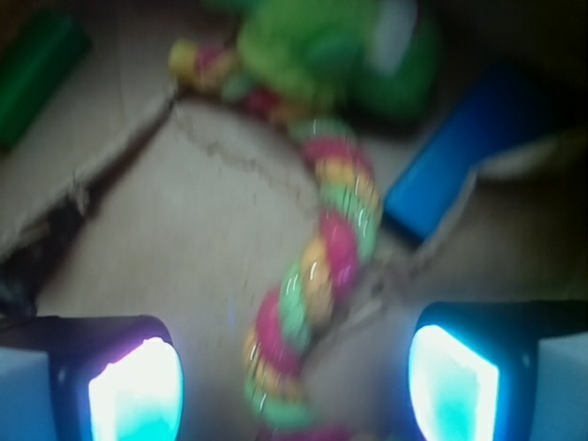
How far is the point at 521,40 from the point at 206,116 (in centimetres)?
11.2

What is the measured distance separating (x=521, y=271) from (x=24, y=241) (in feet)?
0.511

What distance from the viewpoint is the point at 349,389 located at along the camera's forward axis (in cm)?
9.6

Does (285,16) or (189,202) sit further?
(189,202)

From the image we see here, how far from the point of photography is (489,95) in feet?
0.323

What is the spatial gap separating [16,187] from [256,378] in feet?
0.397

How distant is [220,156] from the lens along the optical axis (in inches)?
4.50

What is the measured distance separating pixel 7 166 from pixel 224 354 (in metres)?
0.119

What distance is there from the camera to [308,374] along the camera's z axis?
3.78 inches

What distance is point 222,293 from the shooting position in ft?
0.350

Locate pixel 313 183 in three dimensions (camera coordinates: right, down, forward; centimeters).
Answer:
(0.7, -1.3, 11.2)

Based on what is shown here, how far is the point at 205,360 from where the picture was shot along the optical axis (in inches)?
4.04

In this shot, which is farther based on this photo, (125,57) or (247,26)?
(125,57)

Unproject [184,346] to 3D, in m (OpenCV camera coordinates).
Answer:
(-0.038, 0.044, 0.104)

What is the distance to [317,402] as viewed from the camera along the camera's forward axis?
0.094 m

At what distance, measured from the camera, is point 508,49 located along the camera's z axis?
0.330 feet
